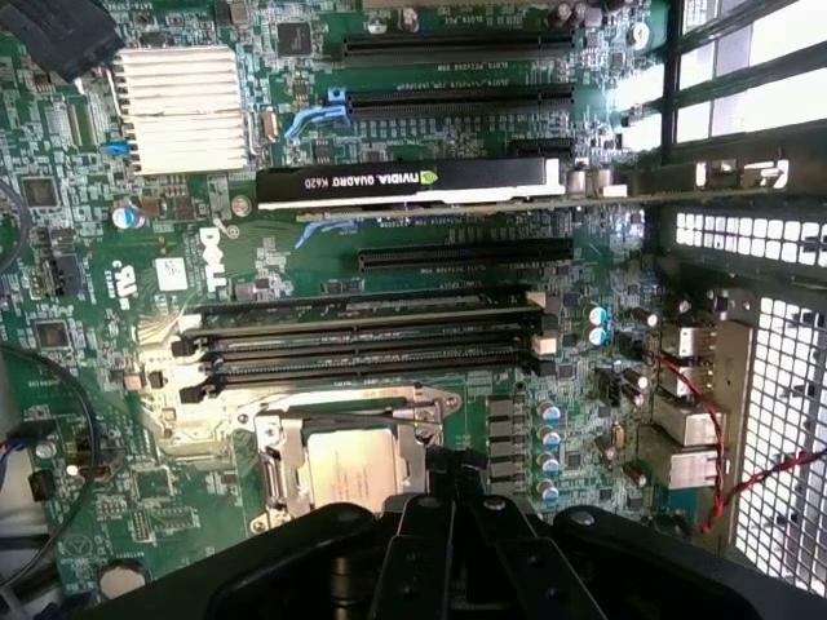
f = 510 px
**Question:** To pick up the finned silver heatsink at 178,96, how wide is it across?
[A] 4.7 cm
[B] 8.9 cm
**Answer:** A

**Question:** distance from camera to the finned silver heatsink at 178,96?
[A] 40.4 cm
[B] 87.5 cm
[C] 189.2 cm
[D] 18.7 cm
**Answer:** D

